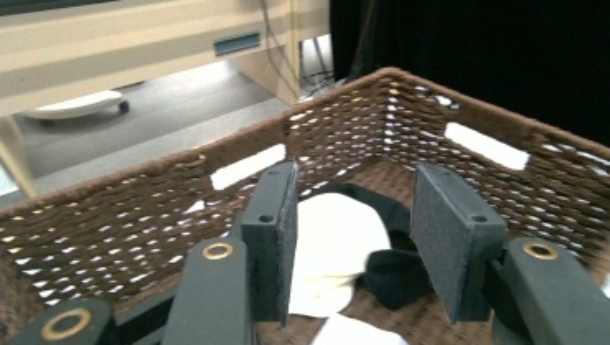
Which is farther away in this picture, the point at (x=238, y=5) or the point at (x=183, y=106)?

point at (x=183, y=106)

For this image, is the point at (x=93, y=256) less than 0.5 meters away from the camera? Write 1 for yes and 0 for no.

1

Which is further into the scene, the point at (x=149, y=157) or the point at (x=154, y=258)?

point at (x=149, y=157)

Which is nearer to us in this shot, the point at (x=361, y=197) or the point at (x=55, y=169)?

point at (x=361, y=197)

I want to know how far the point at (x=361, y=197) is from the point at (x=154, y=258). (Unit: m)

0.19

What is the true 3D distance from the point at (x=238, y=5) to the point at (x=93, y=256)? (Unit: m)

1.40

I want to know how far the point at (x=183, y=106) is from the point at (x=149, y=157). (Unit: m)

0.45

